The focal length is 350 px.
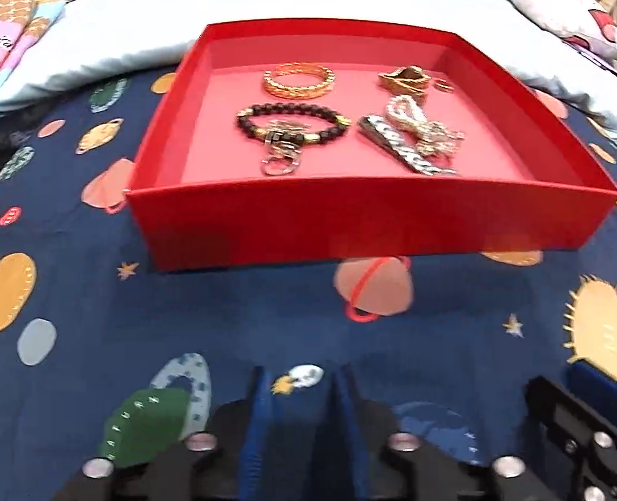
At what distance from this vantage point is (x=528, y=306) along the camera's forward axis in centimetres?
14.6

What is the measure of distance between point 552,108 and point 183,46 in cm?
39.0

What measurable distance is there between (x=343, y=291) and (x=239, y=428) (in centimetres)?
8.1

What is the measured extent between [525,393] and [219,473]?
0.419 feet

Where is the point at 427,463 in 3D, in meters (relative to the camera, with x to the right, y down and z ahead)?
(0.027, 0.046, 0.063)

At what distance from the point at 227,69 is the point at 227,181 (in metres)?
0.230

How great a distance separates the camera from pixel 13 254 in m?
0.156

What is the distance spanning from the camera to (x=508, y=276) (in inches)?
6.13

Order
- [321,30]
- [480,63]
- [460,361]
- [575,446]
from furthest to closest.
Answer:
1. [321,30]
2. [480,63]
3. [460,361]
4. [575,446]

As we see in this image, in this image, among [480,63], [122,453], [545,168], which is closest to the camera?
[122,453]

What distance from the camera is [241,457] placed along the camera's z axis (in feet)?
0.228

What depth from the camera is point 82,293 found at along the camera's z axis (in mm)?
142

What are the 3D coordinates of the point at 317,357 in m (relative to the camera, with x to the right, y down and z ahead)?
(0.004, 0.041, 0.129)

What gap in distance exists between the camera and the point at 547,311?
0.144 m

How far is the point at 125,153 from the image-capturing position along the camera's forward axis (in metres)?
0.210

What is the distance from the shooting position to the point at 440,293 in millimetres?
149

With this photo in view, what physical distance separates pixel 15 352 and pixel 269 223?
0.458 feet

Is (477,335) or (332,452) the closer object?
(332,452)

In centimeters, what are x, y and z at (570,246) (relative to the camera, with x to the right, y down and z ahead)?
(15.6, -0.7, 16.5)

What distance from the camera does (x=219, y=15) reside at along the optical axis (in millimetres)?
315

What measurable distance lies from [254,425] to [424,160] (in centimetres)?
17.7

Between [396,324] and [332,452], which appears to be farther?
[396,324]

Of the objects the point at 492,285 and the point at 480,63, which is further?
the point at 480,63
